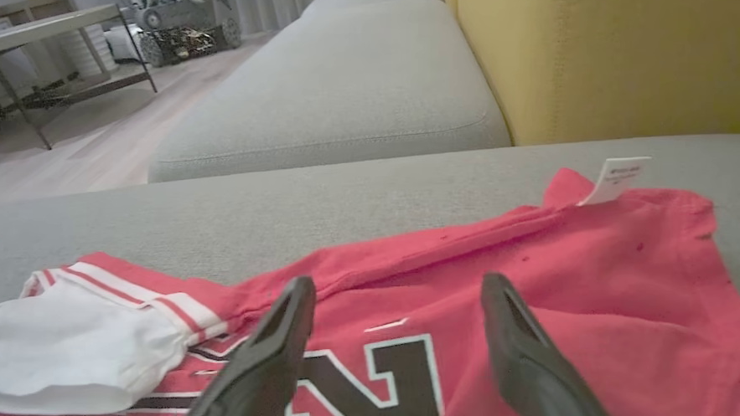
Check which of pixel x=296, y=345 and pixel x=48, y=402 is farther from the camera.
My answer is pixel x=48, y=402.
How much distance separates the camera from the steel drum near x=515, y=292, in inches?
I'd need a view that shows the steel drum, and this one doesn't.
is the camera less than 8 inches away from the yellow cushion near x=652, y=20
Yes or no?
No.
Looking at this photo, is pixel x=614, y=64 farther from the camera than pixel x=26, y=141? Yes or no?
No.
